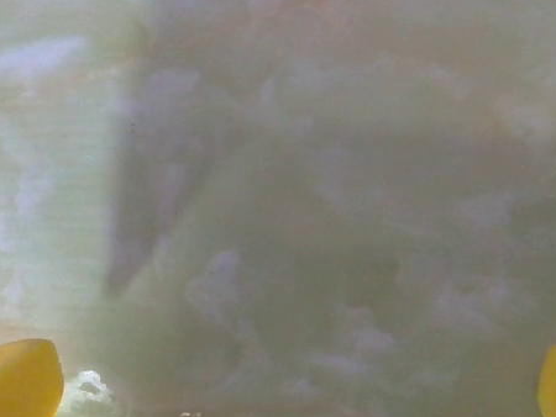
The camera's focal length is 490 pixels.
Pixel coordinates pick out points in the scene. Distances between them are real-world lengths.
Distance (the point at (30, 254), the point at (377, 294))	7.3 cm
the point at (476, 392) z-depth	9.6 cm
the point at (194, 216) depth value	10.0 cm
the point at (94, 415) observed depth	10.6 cm
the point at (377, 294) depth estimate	9.7 cm
